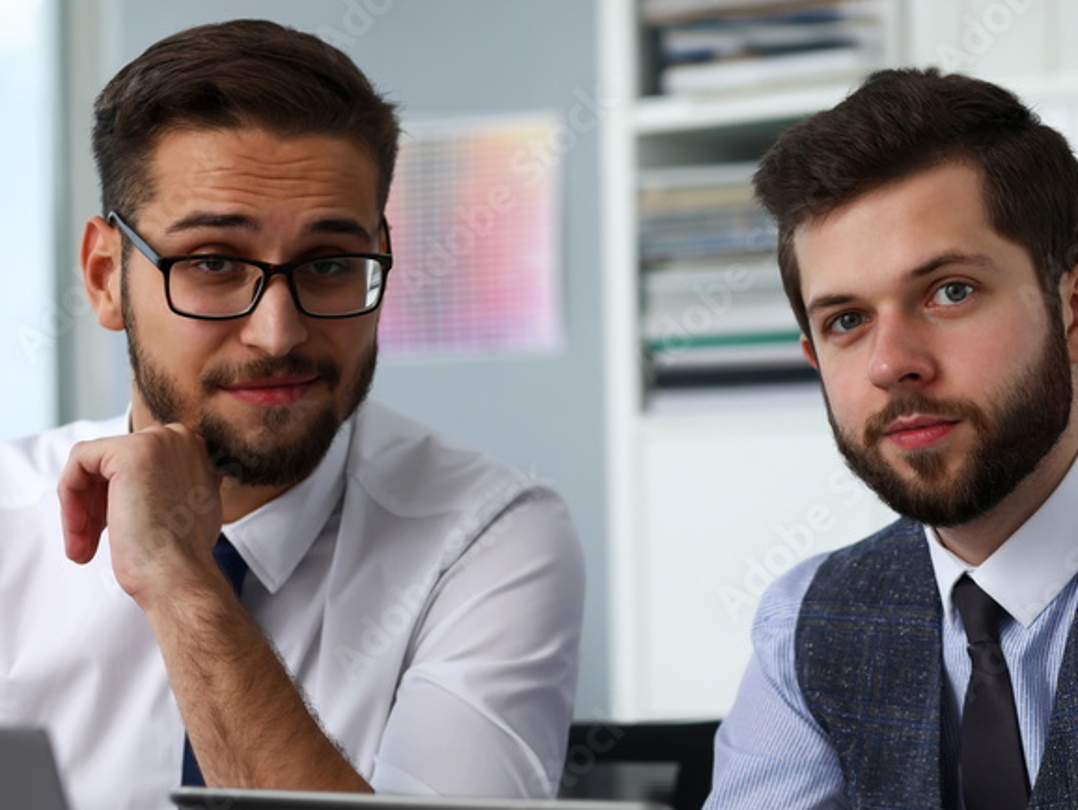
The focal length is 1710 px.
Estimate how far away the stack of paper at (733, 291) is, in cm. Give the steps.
Edge pixels: (722, 164), (722, 385)
True span ≈ 33.1 cm
Span in pixels = 385 − 164 = 221 px
Distance from the camera = focal length × true span / span in pixels = 1710 × 33.1 / 221 = 256.1 cm
